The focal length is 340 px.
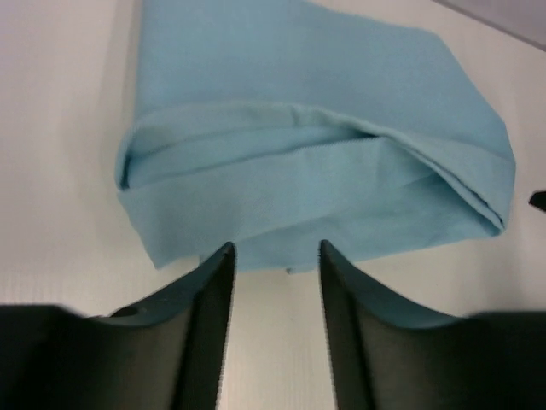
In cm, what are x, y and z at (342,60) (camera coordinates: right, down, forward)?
(6.8, -15.4, 35.1)

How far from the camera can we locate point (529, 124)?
0.506m

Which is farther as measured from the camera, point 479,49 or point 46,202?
point 479,49

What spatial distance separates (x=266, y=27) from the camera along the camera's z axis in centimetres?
32.1

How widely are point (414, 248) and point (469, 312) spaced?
118mm

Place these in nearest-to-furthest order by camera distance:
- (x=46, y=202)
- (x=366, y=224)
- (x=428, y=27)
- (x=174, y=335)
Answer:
(x=174, y=335) → (x=46, y=202) → (x=366, y=224) → (x=428, y=27)

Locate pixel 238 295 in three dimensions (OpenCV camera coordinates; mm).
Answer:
(-31, 70, 266)

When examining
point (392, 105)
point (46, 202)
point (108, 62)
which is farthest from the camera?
point (392, 105)

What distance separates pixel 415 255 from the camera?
1.156 feet

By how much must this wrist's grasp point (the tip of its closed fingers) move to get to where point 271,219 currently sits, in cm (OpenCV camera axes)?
(-0.3, -0.9, 9.5)

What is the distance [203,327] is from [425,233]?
291 millimetres

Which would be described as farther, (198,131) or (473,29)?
(473,29)

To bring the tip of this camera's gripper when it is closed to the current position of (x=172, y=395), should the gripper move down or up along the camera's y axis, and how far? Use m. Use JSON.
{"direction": "down", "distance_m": 0.022}

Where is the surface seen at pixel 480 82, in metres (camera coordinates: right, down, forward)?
(0.291, -0.177, 0.473)

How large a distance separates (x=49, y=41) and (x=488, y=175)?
383 mm

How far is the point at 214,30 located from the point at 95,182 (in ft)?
0.543

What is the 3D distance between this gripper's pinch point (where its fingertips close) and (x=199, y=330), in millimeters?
67

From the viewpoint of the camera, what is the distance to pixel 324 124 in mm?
284

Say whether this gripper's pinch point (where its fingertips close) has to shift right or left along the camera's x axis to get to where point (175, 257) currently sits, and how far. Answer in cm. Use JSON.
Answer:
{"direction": "left", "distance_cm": 6.7}

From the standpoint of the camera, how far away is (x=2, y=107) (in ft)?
0.738

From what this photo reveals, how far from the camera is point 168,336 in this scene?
0.209 ft

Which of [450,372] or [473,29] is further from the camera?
[473,29]

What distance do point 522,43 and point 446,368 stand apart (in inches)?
27.72

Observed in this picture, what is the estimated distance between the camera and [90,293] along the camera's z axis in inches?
8.80

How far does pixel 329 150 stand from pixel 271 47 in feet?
0.415

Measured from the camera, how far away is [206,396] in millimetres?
95

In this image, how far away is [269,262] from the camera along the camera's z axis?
0.259 metres
